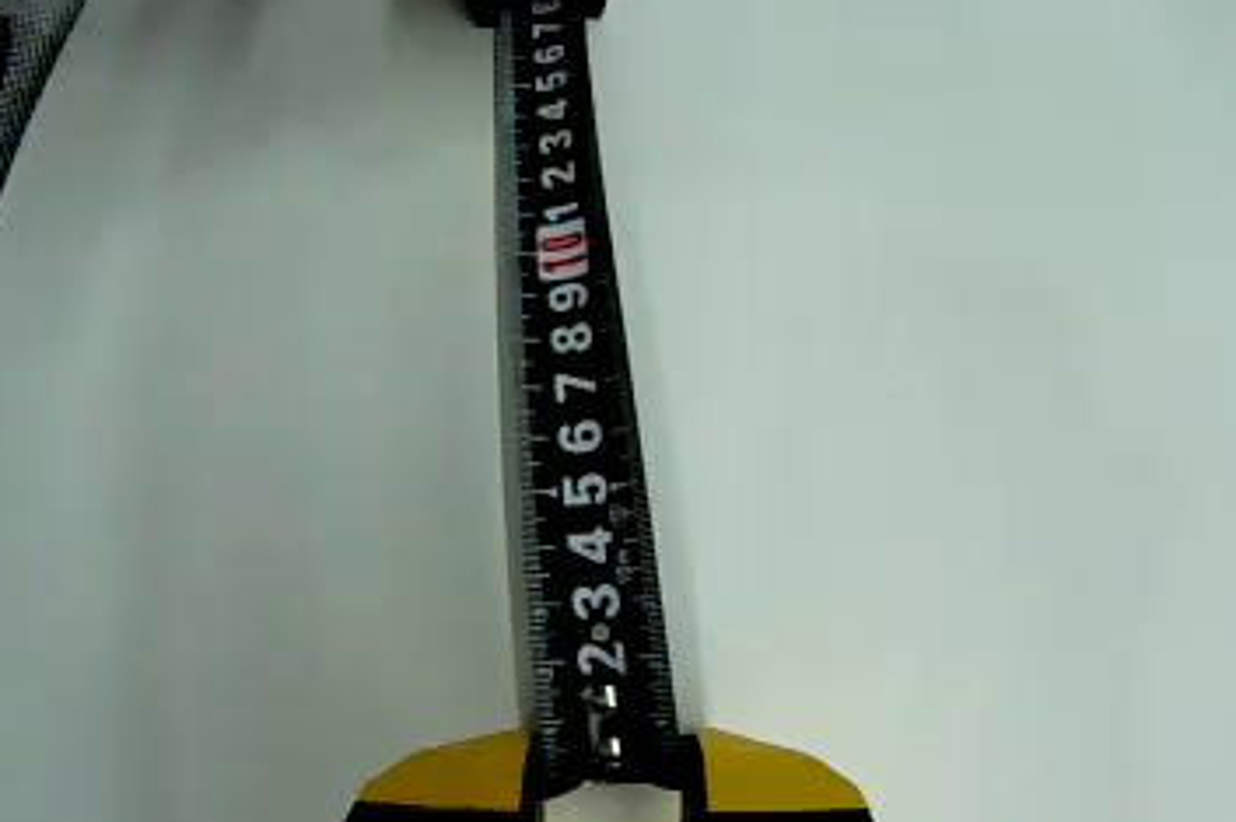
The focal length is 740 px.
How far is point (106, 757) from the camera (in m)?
0.122
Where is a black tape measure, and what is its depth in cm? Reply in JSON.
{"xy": [600, 697], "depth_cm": 11.1}
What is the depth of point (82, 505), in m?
0.144
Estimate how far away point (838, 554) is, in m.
0.139
